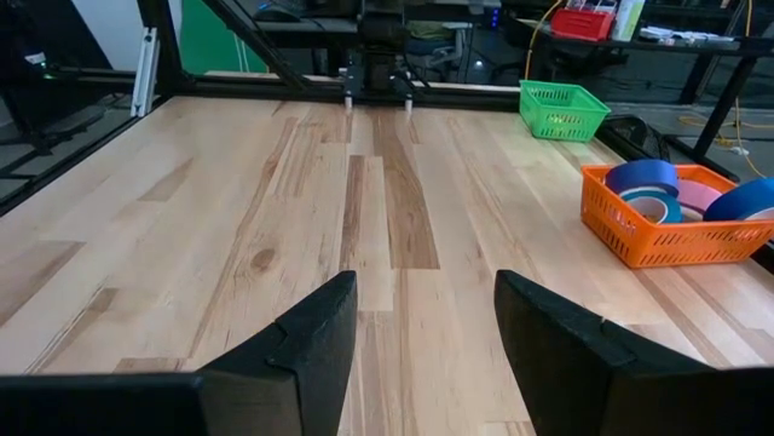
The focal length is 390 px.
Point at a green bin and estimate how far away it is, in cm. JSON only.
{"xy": [562, 113], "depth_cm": 60.2}
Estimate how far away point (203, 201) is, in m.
0.406
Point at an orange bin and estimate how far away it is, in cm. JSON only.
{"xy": [648, 244], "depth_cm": 33.4}
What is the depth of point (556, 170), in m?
0.533
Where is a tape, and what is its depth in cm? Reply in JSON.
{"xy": [648, 173], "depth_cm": 36.5}
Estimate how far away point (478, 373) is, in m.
0.258
